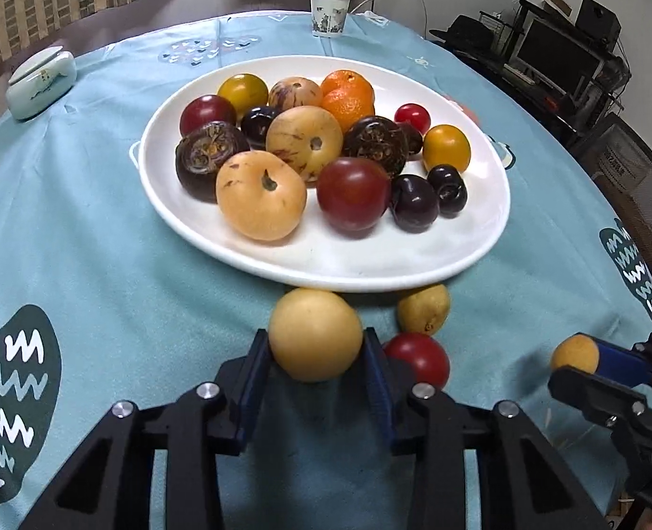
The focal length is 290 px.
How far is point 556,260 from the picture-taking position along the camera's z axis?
0.594ft

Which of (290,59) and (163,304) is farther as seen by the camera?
(290,59)

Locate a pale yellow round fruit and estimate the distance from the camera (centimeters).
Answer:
(316, 334), 10.3 centimeters

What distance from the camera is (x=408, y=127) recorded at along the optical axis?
18.8cm

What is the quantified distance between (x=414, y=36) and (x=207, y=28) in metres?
0.402

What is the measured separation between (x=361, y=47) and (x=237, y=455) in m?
0.501

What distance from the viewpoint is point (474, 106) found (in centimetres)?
29.3

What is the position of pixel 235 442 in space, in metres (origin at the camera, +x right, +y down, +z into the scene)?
(-0.023, 0.047, 0.064)

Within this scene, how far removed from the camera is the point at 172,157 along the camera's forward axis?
6.26 inches

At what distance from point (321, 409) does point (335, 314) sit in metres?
0.045

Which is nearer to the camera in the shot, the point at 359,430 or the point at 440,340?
the point at 359,430

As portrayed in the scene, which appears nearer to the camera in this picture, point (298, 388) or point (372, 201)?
point (298, 388)

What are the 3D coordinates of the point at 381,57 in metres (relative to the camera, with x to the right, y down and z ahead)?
(0.085, -0.304, 0.345)

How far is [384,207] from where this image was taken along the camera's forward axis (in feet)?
0.476

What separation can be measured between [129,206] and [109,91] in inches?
9.94

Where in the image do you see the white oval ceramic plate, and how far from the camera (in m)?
(201,245), 0.112 m

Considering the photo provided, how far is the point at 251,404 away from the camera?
81 millimetres

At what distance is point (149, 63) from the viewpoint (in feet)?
0.965

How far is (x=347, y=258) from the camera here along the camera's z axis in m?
0.151
